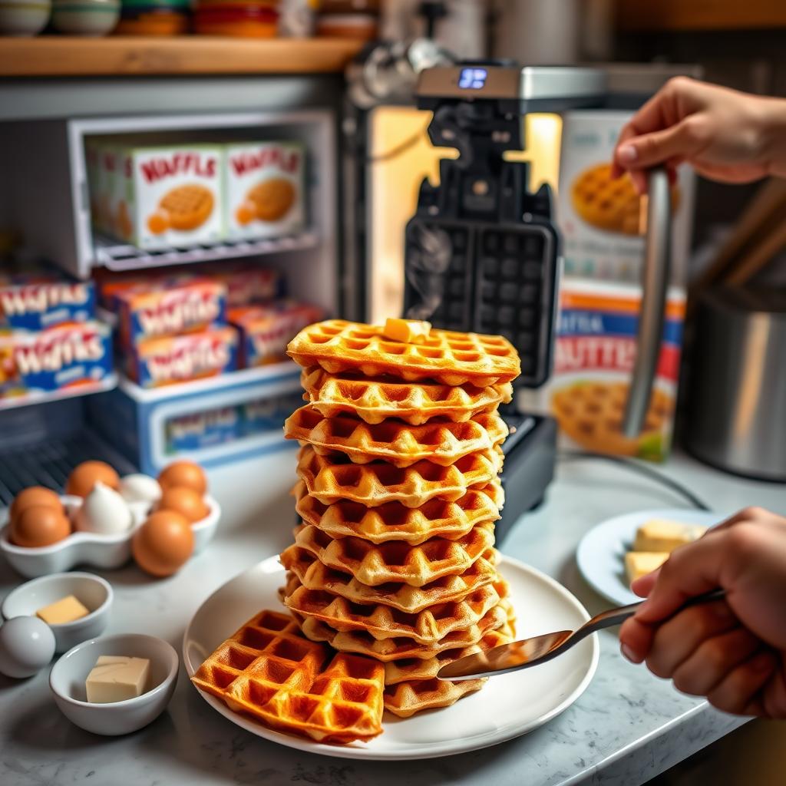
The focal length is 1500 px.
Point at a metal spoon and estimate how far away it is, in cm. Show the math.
Position in the image: (543, 644)
Edges: (439, 677), (722, 589)
Size in pixels = √((722 - 439)² + (677 - 589)²) = 296 px
True size ≈ 18.9 cm
Distance from the camera = focal length × true size / size in pixels = 1500 × 18.9 / 296 = 95.8 cm
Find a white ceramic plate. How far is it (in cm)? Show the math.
Position in the image: (431, 726)
Edges: (183, 651), (589, 682)
Size in pixels = √((589 - 183)² + (682 - 651)²) = 407 px
True size ≈ 26.8 cm
Distance from the camera = focal length × true size / size in pixels = 1500 × 26.8 / 407 = 98.8 cm
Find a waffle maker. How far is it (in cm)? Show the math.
Position in the image: (494, 238)
Edges: (483, 65), (506, 533)
Size in pixels = √((506 - 483)² + (533 - 65)²) = 469 px
True size ≈ 38.0 cm
Distance from the camera = focal length × true size / size in pixels = 1500 × 38.0 / 469 = 121.5 cm
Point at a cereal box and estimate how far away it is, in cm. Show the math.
Position in the image: (608, 370)
Edges: (606, 282), (611, 452)
Size in pixels = √((611 - 606)² + (452 - 282)²) = 170 px
True size ≈ 15.8 cm
Distance from the camera = focal length × true size / size in pixels = 1500 × 15.8 / 170 = 139.4 cm
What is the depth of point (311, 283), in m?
1.49
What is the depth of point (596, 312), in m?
1.38
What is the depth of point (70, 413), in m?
1.46
